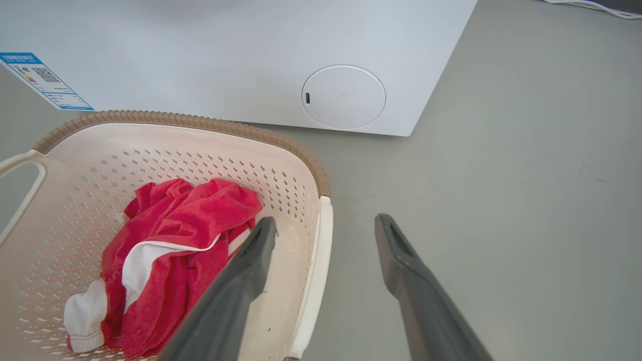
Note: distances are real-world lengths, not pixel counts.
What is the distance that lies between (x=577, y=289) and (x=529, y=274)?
0.059 metres

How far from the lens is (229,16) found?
21.4 cm

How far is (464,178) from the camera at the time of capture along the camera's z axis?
1.177 feet

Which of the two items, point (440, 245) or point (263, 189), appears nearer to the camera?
point (263, 189)

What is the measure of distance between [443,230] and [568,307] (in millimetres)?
172

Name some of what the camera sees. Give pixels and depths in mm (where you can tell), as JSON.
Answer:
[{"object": "pale cable", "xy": [592, 5]}, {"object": "round cover", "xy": [343, 97], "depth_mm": 289}]

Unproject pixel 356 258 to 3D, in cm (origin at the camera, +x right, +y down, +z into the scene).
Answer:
(4.7, 10.0, 31.8)

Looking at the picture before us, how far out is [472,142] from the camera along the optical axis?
35.9cm

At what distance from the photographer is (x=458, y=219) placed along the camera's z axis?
13.66 inches

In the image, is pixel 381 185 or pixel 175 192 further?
pixel 381 185

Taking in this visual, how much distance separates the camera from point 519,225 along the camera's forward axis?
1.103 ft

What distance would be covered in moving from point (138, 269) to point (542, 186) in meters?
0.496

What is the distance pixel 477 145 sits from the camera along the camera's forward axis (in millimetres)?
358

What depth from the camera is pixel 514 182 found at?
0.348 metres

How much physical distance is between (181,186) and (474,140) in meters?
0.398

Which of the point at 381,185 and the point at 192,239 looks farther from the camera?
the point at 381,185

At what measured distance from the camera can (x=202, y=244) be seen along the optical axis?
0.226 metres

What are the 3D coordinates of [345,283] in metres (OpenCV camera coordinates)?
(0.031, 0.126, 0.301)
